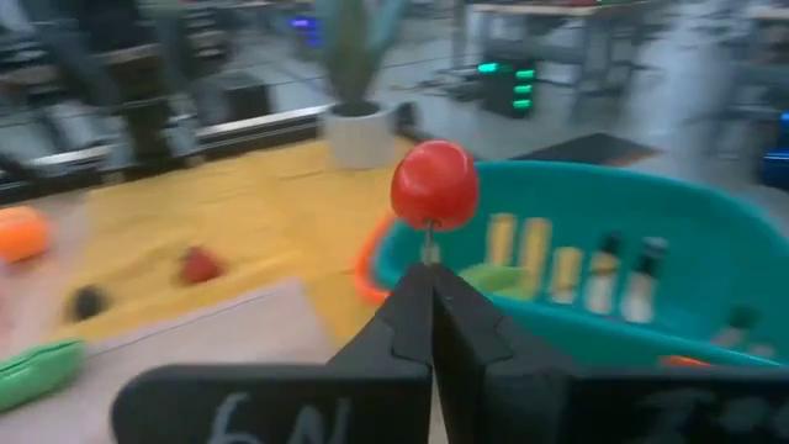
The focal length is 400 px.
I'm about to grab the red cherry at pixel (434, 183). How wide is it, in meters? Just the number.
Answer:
0.024
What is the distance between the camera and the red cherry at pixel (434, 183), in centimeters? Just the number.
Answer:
10.7
